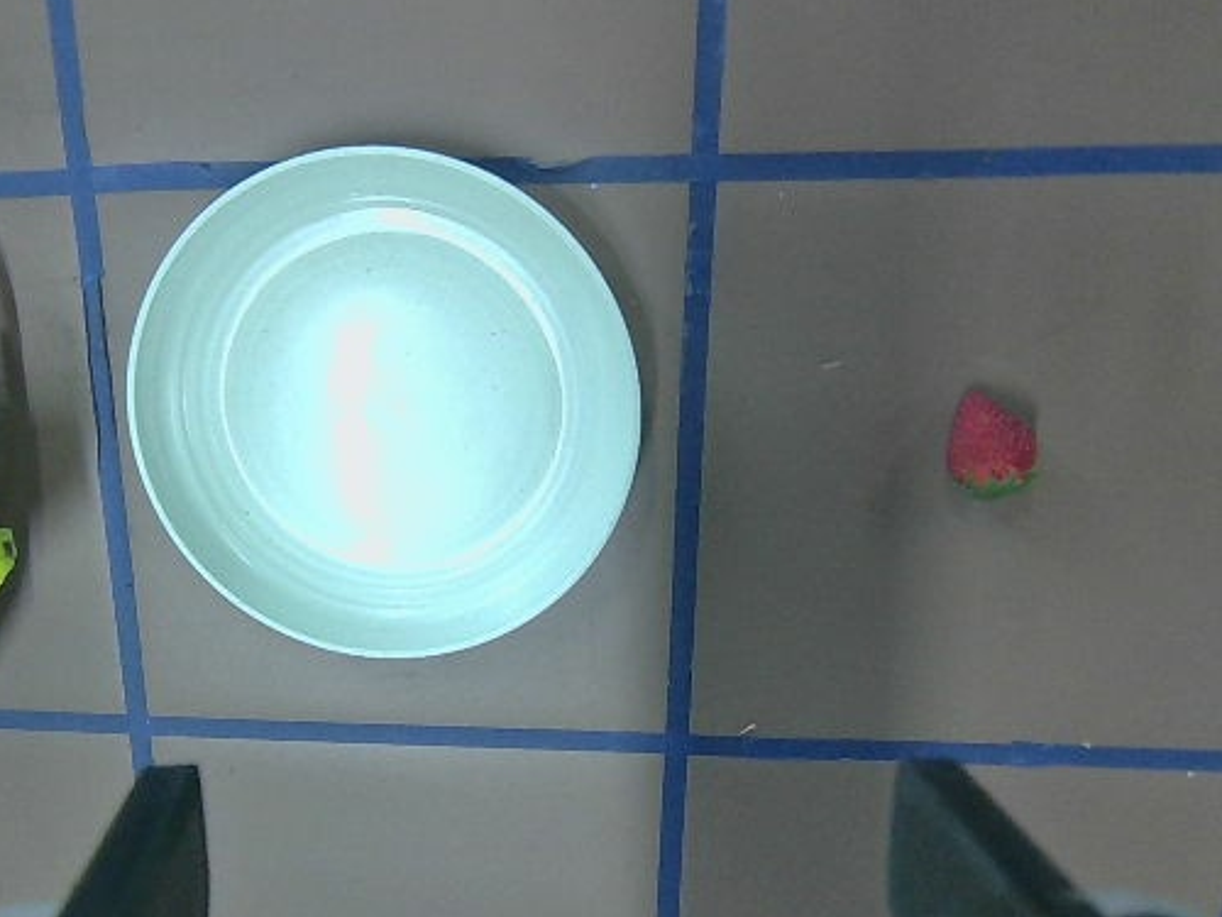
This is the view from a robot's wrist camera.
How wide is the plate at (382,397) from the gripper's point of view?
[A] 0.196m [B] 0.094m [C] 0.136m [D] 0.065m
Answer: [A]
Ignore everything else; how wide is the red strawberry?
[A] 0.020m [B] 0.032m
Answer: [B]
